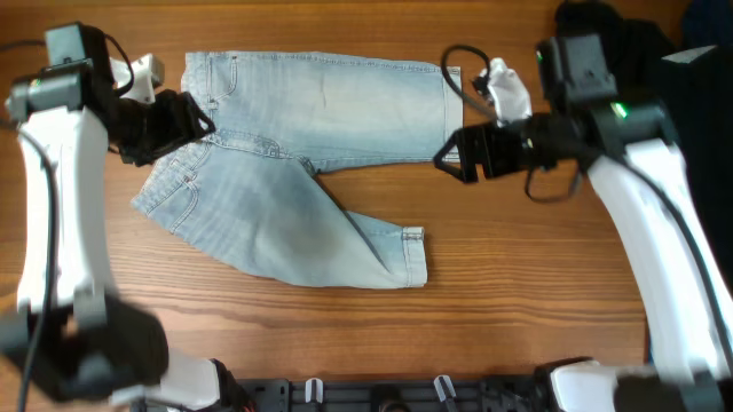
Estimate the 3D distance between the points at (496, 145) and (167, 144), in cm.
40.8
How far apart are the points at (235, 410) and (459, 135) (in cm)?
48.7
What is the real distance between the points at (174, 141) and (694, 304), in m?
0.582
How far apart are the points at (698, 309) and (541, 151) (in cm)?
23.5
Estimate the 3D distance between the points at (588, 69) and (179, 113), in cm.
47.8
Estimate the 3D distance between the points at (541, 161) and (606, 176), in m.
0.130
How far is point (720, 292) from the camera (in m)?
0.410
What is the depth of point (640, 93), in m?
0.469
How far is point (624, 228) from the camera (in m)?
0.459
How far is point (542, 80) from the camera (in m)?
0.556
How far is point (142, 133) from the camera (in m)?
0.632
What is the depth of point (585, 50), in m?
0.515
